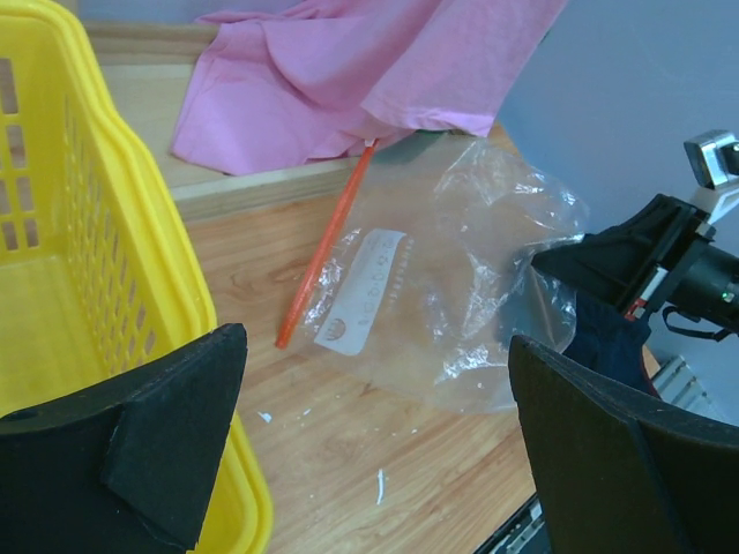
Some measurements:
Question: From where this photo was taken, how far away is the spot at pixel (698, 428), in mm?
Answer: Roughly 73 mm.

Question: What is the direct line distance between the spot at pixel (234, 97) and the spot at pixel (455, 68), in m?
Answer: I get 0.329 m.

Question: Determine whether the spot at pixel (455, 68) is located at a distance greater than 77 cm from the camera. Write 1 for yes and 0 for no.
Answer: 0

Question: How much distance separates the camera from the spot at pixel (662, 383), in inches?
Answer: I'd estimate 29.0 in.

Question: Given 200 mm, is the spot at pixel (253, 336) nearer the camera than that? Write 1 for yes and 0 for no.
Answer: 0

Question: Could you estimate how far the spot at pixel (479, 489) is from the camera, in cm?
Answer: 50.5 cm, roughly.

